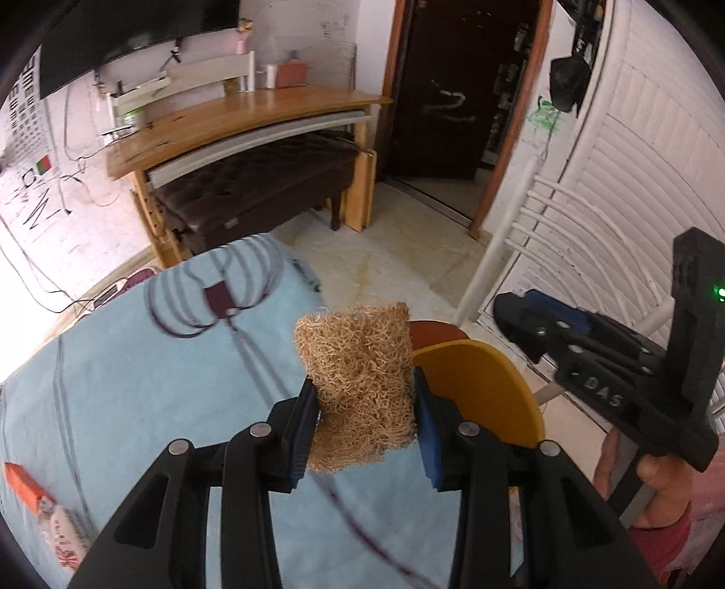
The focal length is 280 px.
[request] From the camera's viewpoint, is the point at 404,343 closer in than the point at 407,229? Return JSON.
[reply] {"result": true}
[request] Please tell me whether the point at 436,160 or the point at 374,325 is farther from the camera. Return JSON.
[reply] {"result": "point at 436,160"}
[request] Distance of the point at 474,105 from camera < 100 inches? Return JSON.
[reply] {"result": true}
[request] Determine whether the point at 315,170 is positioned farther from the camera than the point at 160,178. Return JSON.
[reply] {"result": true}
